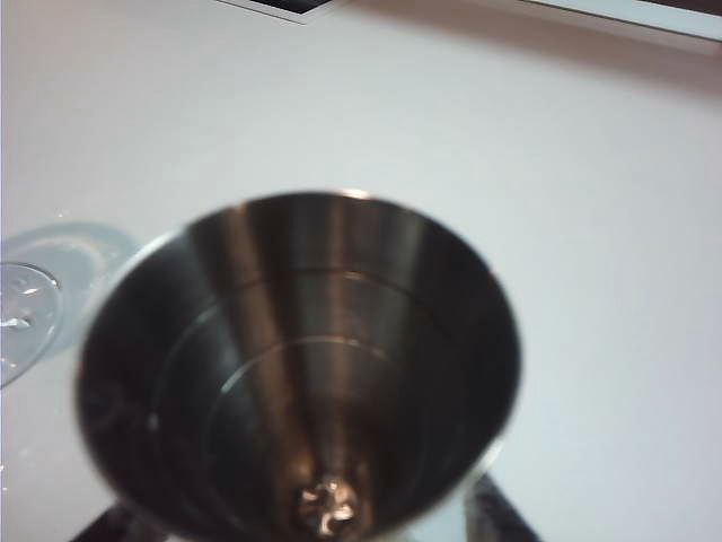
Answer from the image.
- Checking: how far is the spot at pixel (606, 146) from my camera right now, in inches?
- It's 11.9 inches away.
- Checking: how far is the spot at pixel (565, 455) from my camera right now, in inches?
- It's 6.7 inches away.
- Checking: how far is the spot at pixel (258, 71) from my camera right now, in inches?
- It's 14.7 inches away.
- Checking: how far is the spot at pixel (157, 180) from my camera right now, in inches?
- It's 11.1 inches away.
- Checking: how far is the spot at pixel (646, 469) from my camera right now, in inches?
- It's 6.6 inches away.
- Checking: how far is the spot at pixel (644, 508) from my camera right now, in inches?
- It's 6.3 inches away.
